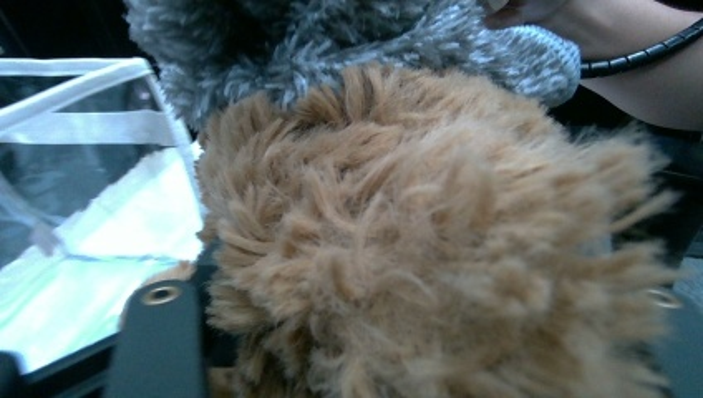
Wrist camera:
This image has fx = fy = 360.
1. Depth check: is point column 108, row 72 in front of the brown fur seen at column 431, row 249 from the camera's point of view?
no
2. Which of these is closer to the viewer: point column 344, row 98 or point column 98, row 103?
Of point column 344, row 98 and point column 98, row 103, the camera is closer to point column 344, row 98.
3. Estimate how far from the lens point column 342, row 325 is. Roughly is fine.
Seen from the camera, point column 342, row 325 lies at a depth of 0.06 m.
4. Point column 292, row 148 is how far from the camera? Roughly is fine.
The z-distance from the camera to point column 292, row 148 is 0.08 m.
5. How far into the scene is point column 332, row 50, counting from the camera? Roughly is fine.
The distance between the lens and point column 332, row 50 is 0.08 m.
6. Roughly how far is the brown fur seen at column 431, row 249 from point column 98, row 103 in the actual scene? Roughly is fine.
The segment joining the brown fur seen at column 431, row 249 and point column 98, row 103 has a length of 0.30 m.
